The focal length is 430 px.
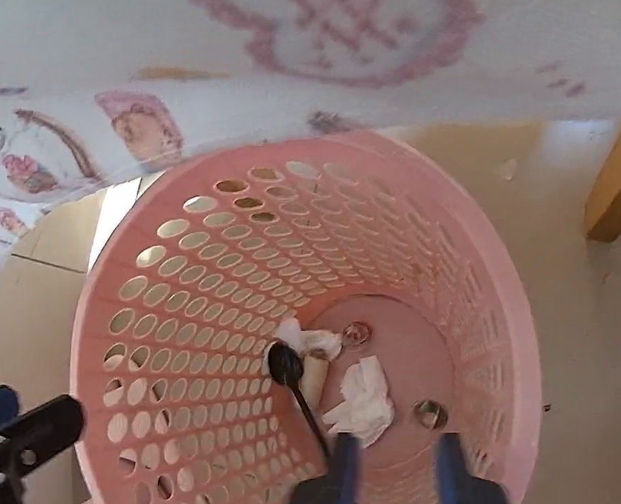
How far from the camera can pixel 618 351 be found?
282 mm

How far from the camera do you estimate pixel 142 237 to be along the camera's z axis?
22.9 cm

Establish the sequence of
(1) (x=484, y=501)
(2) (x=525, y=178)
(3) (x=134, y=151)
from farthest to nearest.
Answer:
1. (2) (x=525, y=178)
2. (3) (x=134, y=151)
3. (1) (x=484, y=501)

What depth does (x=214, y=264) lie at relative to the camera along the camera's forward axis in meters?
0.280

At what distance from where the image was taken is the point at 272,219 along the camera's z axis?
0.268 meters

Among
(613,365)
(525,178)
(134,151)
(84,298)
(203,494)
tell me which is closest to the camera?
(134,151)

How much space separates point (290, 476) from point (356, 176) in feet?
0.796

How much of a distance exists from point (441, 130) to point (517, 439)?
12.81 inches

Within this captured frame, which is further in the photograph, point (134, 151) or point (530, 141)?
point (530, 141)

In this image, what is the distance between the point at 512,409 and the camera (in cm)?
13.1

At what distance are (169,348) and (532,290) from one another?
0.941 feet

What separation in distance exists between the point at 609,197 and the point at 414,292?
0.559 feet

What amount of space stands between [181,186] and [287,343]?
0.196 meters

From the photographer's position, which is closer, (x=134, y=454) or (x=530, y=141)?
(x=134, y=454)

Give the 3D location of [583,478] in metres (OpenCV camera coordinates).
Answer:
(0.221, 0.182, 0.263)

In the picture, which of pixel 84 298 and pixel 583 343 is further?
pixel 583 343

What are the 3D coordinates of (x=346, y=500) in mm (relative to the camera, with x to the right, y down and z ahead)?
(6, 55, 84)

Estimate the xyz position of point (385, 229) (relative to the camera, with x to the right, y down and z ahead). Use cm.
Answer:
(4.3, -1.4, 24.9)

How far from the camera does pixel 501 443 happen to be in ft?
0.458

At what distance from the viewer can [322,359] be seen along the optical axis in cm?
36.7

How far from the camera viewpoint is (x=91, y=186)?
0.122 metres

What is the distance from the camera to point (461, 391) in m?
0.302

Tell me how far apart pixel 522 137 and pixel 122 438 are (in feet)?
1.323
